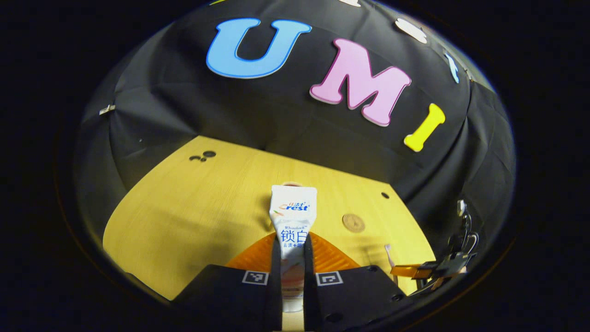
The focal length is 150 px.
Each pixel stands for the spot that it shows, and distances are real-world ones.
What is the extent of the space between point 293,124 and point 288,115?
43mm

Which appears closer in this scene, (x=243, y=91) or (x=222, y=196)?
(x=222, y=196)

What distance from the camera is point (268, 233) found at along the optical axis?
31.6 centimetres

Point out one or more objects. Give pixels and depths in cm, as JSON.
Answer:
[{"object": "coaster", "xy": [353, 223], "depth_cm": 41.5}, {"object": "yellow desktop", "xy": [193, 207], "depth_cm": 29.7}, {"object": "toothpaste", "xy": [292, 221], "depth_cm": 12.9}]

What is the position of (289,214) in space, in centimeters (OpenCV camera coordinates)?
(-0.4, 4.7, 13.3)

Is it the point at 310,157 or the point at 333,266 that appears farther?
the point at 310,157

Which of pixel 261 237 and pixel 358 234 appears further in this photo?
pixel 358 234

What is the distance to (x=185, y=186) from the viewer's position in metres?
0.341

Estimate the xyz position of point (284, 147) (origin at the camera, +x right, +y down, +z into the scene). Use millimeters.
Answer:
(-42, -107, 602)

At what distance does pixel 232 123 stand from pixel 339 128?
420 millimetres

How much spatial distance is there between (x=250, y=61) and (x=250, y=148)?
408 mm

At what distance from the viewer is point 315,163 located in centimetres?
65.7

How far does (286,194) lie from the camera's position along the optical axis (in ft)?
0.476

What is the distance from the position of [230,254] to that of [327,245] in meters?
0.238

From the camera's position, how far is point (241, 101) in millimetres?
448

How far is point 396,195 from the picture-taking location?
0.655 metres

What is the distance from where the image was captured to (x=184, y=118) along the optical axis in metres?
0.464

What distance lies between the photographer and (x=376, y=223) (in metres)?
0.438
